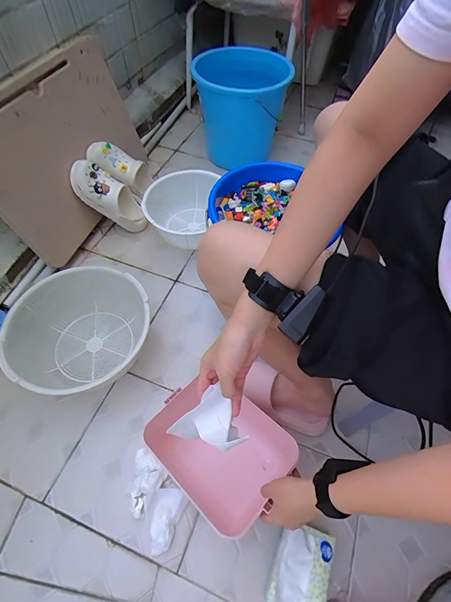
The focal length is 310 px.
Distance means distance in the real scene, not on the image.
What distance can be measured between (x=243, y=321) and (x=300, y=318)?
0.067 meters

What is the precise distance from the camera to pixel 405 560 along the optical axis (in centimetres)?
58.6

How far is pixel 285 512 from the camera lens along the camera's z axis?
0.462 metres

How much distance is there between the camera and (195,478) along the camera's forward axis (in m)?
0.605

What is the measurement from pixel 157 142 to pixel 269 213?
2.812ft

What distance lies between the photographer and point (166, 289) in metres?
0.925

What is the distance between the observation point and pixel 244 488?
2.021 feet

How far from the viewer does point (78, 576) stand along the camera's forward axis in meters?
0.575

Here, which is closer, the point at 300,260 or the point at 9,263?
the point at 300,260

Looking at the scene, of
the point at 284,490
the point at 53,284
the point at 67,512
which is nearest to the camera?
the point at 284,490

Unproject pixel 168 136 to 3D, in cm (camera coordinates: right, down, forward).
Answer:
(-25.0, -72.1, 136.4)

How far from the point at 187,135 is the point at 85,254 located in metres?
0.762

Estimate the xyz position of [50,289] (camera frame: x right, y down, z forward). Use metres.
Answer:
(-0.436, -0.029, 0.779)

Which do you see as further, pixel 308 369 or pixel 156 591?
pixel 156 591

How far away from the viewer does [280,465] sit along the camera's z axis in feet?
1.960

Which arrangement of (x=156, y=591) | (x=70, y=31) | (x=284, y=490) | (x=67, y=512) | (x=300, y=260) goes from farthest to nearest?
(x=70, y=31) → (x=67, y=512) → (x=156, y=591) → (x=284, y=490) → (x=300, y=260)

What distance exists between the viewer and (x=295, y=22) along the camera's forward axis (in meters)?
1.083

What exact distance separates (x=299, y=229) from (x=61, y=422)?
694 millimetres

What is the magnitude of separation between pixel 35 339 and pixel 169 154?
35.80 inches

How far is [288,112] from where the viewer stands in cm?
131.1

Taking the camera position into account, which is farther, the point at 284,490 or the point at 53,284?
the point at 53,284

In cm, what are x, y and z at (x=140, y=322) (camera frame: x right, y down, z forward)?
(-23.0, 5.9, 83.9)

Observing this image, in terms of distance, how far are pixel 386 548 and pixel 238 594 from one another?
29.1cm
